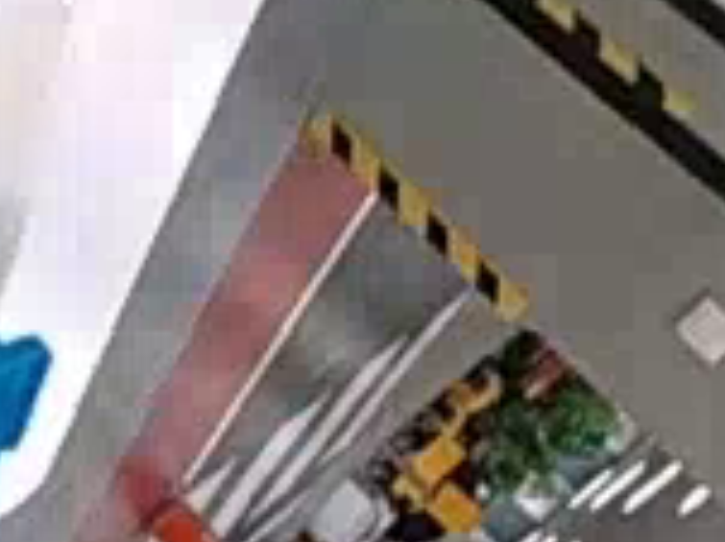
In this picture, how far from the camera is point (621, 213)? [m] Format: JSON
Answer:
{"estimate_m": 2.52}
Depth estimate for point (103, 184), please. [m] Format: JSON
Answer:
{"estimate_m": 0.63}
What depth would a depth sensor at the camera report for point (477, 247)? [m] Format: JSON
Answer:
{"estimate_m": 2.76}
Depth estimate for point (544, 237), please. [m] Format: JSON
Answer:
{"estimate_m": 2.64}
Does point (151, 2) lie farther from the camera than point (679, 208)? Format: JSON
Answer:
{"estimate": false}
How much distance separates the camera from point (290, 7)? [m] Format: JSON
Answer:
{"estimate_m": 2.38}
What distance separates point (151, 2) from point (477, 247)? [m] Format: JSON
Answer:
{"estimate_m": 2.27}
